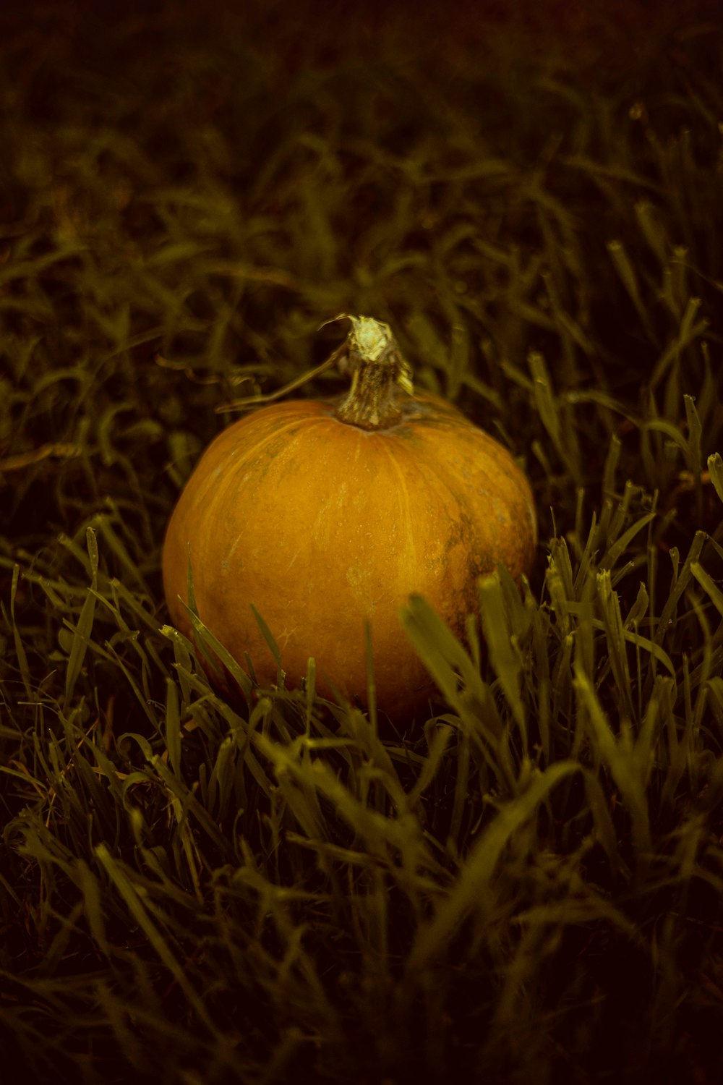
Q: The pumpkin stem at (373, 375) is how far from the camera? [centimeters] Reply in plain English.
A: Maybe 57.3 centimeters.
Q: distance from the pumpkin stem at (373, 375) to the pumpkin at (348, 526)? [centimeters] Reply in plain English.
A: It's about 8.5 centimeters.
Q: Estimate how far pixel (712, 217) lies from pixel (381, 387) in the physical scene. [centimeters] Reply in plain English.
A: I'd say 24.6 centimeters.
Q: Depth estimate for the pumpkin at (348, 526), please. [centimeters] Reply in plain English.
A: It's 52.9 centimeters away.
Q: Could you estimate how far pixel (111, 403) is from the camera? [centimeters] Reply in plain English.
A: Maybe 73.8 centimeters.
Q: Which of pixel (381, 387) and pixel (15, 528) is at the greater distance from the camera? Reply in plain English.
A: My answer is pixel (15, 528).
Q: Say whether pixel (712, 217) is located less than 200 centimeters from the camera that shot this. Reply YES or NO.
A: YES
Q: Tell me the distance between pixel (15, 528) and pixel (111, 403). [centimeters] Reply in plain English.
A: It comes to 10.2 centimeters.
